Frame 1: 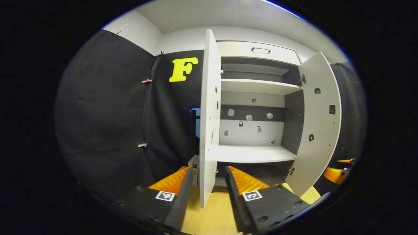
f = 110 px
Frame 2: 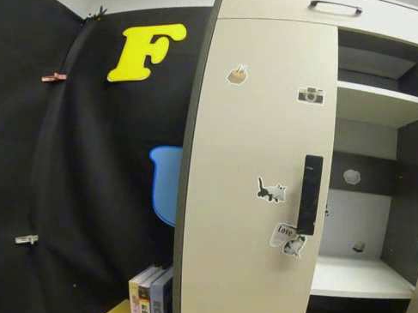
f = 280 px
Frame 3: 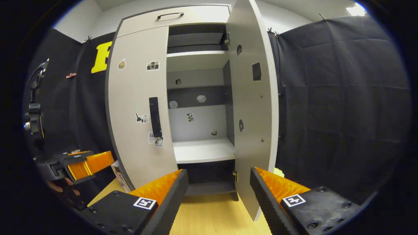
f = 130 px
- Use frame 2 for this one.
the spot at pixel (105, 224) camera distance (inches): 37
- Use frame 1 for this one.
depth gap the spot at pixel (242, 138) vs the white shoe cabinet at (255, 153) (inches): 7
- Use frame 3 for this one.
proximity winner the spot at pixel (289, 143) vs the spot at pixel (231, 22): spot at pixel (231, 22)
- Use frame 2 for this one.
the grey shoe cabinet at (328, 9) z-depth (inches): 19
